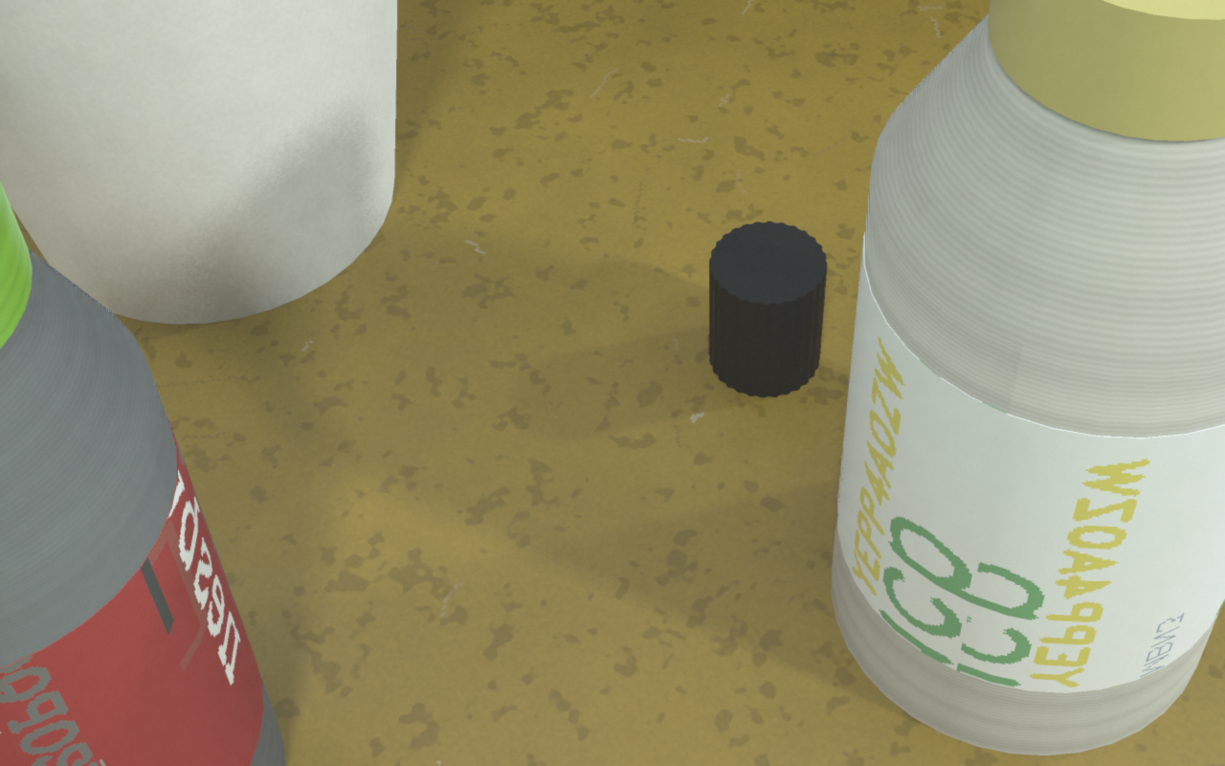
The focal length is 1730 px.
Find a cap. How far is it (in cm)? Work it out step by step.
Location: (766, 308)
Edge pixels: (768, 221), (768, 395)
Apparent span = 395 − 221 = 174 px
Actual span ≈ 2.5 cm
Depth = focal length × actual span ÷ apparent span = 1730 × 2.5 ÷ 174 = 24.9 cm
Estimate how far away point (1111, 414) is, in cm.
16.4
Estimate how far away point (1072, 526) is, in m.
0.178
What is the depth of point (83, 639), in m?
0.161
